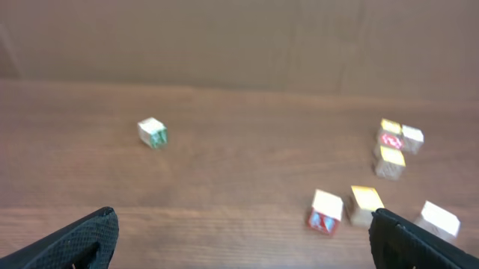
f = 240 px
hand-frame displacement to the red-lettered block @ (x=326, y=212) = Right: 0.094 metres; down: 0.119 metres; forward: 0.129 metres
